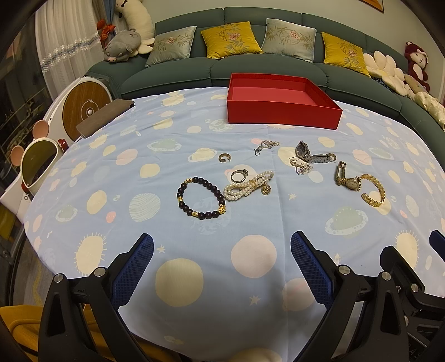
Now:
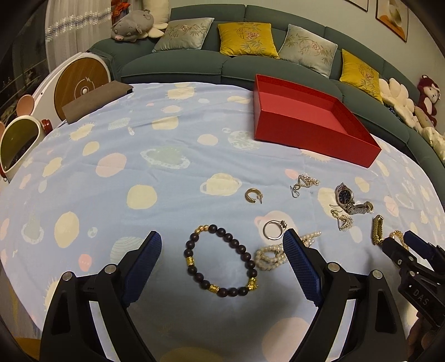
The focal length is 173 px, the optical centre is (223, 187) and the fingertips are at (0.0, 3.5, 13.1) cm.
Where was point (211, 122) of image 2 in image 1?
[196, 117]
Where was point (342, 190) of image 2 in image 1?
[299, 145]
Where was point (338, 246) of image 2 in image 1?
[296, 185]
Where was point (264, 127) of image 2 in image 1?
[233, 112]
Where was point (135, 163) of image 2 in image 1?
[143, 153]
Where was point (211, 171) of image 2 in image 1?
[195, 148]
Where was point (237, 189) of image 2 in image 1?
[213, 156]
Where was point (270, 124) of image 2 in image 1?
[237, 110]
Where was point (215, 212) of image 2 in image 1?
[198, 171]
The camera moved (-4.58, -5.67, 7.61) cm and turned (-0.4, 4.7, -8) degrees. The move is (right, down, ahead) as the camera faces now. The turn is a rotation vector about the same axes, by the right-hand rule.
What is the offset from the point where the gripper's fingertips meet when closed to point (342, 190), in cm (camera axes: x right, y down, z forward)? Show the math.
Match in image 1: (299, 145)
Lens distortion: too large to triangulate
Depth ≈ 18.7 cm
Right of the camera ≈ 15.6 cm
Down from the camera ≈ 0.4 cm
From the fingertips = (right, down, depth) - fingertips = (15.6, 0.4, 18.7) - (0.0, 3.5, 13.1) = (15.6, -3.1, 5.6) cm
Between the fingers? no
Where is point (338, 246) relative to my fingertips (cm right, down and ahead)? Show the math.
Match in image 1: (296, 185)
Lens distortion: too large to triangulate
Depth ≈ 14.9 cm
Right of the camera ≈ 12.5 cm
Down from the camera ≈ 6.5 cm
From the fingertips = (right, down, depth) - fingertips = (12.5, 6.5, 14.9) - (0.0, 3.5, 13.1) = (12.5, 3.0, 1.8) cm
Between the fingers? no
